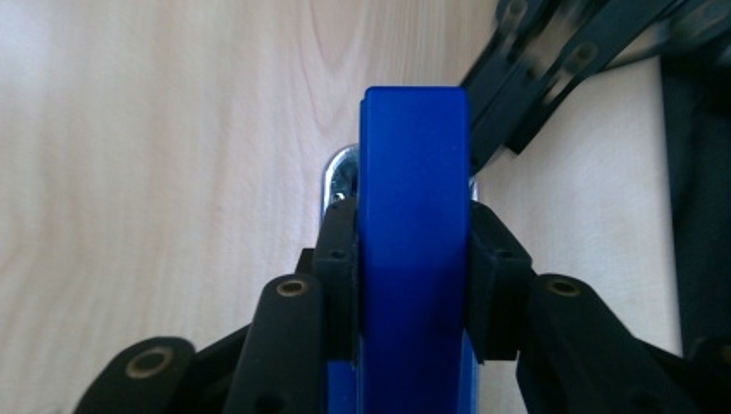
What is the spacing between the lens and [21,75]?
6.21 inches

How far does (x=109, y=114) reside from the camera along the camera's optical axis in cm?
15.4

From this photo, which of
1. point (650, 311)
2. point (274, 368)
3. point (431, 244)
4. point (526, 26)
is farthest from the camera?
point (650, 311)

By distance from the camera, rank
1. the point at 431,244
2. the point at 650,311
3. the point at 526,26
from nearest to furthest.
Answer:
the point at 431,244, the point at 526,26, the point at 650,311

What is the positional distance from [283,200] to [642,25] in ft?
0.392

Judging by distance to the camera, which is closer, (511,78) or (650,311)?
(511,78)

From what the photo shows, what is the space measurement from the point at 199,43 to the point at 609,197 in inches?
7.04

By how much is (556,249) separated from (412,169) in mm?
97

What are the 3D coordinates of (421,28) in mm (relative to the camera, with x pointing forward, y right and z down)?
(158, 24, -76)

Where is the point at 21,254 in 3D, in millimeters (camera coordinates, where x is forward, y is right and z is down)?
(144, -134, 18)

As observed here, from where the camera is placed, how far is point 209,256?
0.143 meters

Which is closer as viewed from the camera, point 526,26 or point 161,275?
point 526,26

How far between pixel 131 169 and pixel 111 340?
0.066m

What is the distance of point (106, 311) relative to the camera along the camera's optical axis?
14.0cm

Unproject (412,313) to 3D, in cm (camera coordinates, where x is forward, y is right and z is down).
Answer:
(7.2, 0.9, 2.0)

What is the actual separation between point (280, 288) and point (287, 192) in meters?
0.086

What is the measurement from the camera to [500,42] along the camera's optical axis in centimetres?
9.7

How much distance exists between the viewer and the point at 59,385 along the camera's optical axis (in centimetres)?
13.6

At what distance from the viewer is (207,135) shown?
0.152m

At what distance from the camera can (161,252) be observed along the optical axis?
0.471ft

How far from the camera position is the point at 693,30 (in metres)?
0.084

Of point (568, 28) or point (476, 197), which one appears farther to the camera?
point (476, 197)

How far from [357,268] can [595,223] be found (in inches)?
4.51
